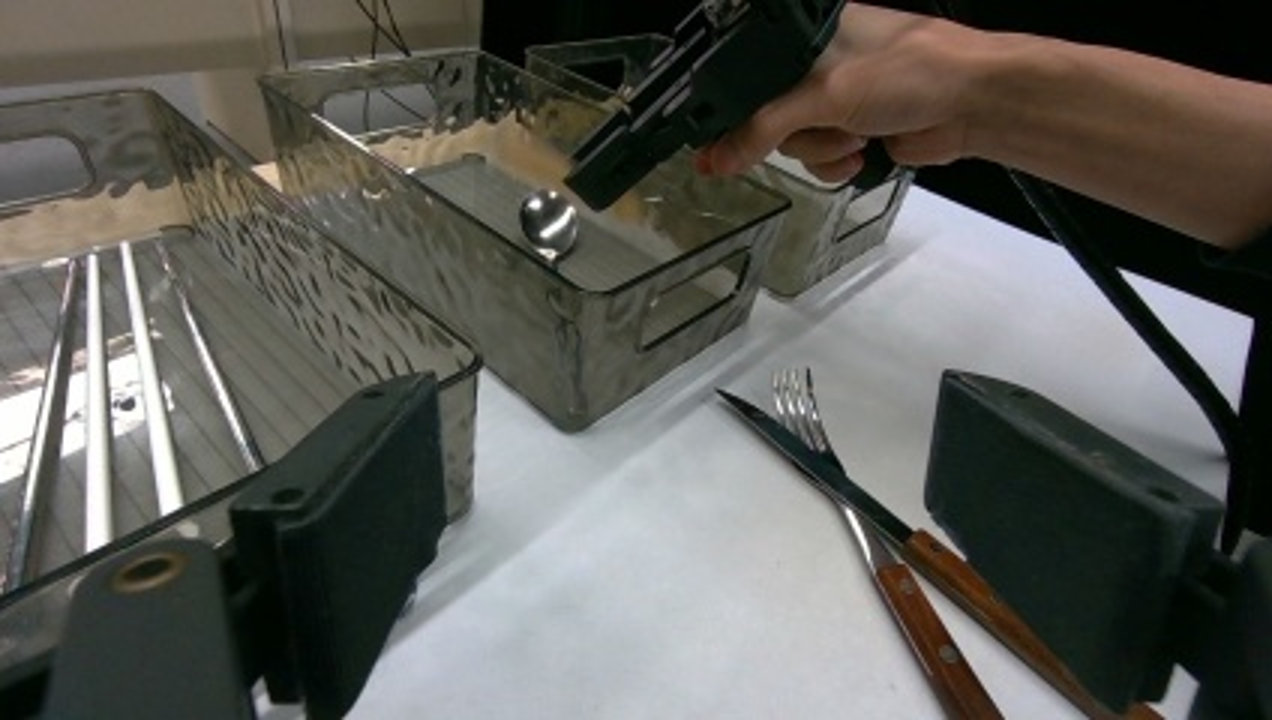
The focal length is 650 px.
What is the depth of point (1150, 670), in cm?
6.4
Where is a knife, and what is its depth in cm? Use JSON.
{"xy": [955, 577], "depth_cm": 25.1}
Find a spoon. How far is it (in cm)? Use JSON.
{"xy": [550, 217], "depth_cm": 39.0}
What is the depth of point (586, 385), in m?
0.271
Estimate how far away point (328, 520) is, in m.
0.067
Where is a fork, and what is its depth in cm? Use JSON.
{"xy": [928, 631], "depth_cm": 23.1}
